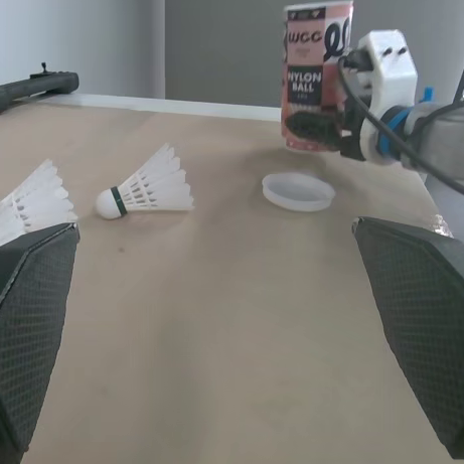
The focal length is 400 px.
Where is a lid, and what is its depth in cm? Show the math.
Pixel: (299, 192)
Endpoints: (263, 189), (334, 195)
Size in the image = sqrt((334 - 263)^2 + (195 - 189)^2) = 71 px
Physical size ≈ 6.6 cm
Depth = focal length * physical size / size in the image = 400 * 6.6 / 71 = 37.2 cm
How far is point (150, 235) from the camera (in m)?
0.308
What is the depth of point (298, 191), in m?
0.374
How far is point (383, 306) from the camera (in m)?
0.087
